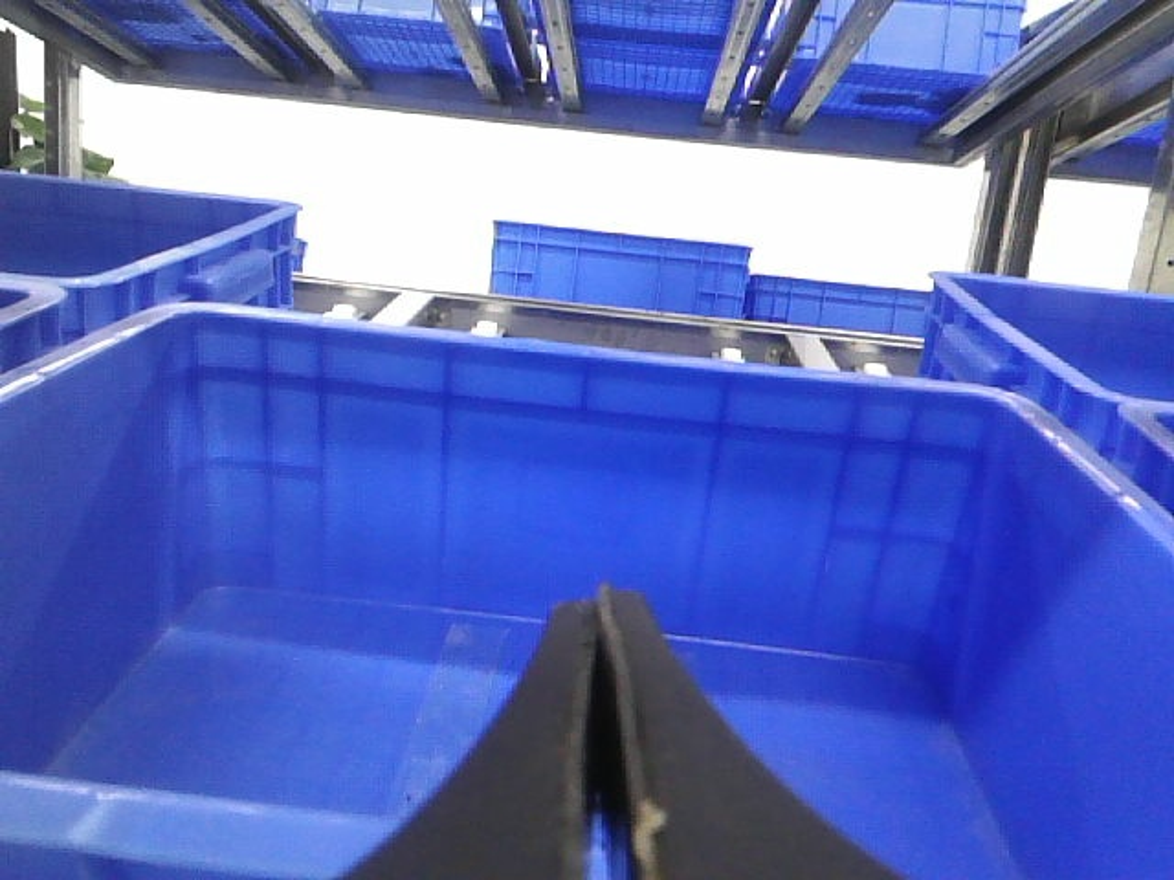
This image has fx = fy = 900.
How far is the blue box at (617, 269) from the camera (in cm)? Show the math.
Physical size: about 42.2 cm
Opposite edges: (494, 257), (746, 283)
Size in pixels = sqrt((746 - 494)^2 + (283 - 257)^2) = 253 px
Distance = focal length * physical size / size in pixels = 900 * 42.2 / 253 = 150.1 cm
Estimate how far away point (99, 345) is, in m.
0.39
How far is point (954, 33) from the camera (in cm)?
164.2
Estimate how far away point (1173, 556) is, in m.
0.30
